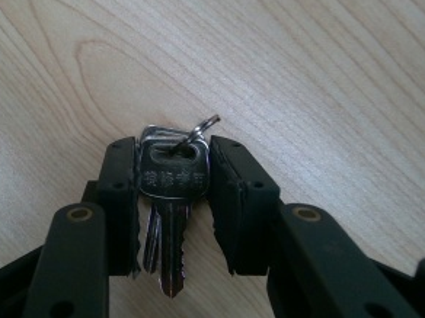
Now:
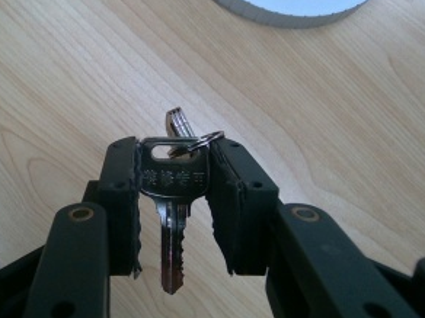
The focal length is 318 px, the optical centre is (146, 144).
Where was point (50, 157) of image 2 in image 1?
[115, 38]
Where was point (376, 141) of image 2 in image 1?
out of view
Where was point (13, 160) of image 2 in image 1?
[51, 43]
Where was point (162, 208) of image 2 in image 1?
moved
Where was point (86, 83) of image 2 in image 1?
out of view
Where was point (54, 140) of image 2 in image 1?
[122, 7]
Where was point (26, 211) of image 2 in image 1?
[77, 133]
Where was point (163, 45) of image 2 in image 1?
out of view
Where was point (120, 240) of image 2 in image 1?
on the gripper
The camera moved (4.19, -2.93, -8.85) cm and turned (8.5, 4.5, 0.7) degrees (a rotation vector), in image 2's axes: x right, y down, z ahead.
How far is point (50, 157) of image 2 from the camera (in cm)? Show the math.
Match in image 1: (115, 38)
Lens distortion: small
Without the rotation = (115, 38) rotated by (-8.5, -4.5, -0.7) degrees = (90, 88)
Parallax in y = 88 - 157 = -69 px
Pixels from centre = 88 - 144 = -56 px
Depth = (focal length · move down - pixels from centre · move ahead) / parallax = (318 · (-2.93) - (-56) · (-8.85)) / (-69) = (-931.74 - 495.6) / (-69) = -1427.34 / (-69) = 20.7 cm
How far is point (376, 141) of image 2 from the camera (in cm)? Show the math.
Match in image 1: out of view, so can't triangulate
Depth by eye ≈ 21.9 cm
